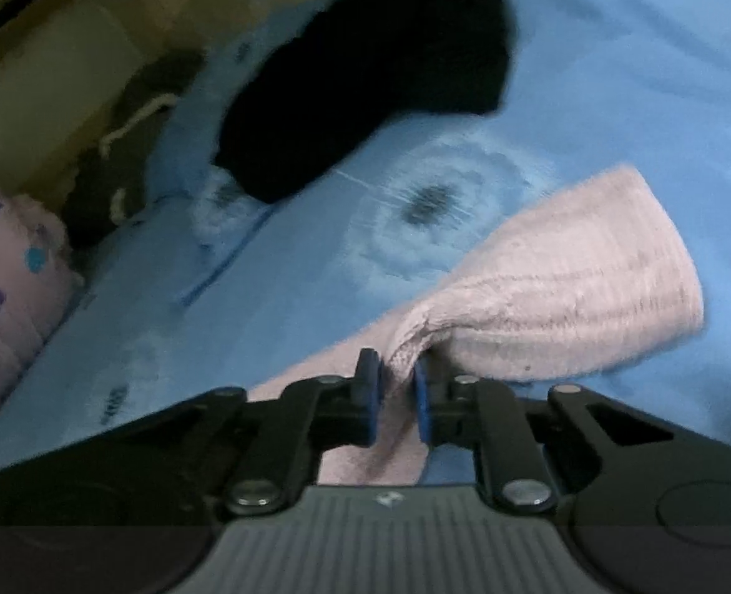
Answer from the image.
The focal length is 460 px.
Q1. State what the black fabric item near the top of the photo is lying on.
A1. It is lying on a blue patterned bedsheet.

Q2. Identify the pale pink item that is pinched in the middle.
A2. It is a piece of soft fabric that looks like a sock or small cloth.

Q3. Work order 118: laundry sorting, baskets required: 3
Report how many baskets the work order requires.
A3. 3 baskets

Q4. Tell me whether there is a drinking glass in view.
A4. No, there isn't.

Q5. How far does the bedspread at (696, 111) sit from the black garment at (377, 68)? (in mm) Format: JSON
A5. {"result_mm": 271}

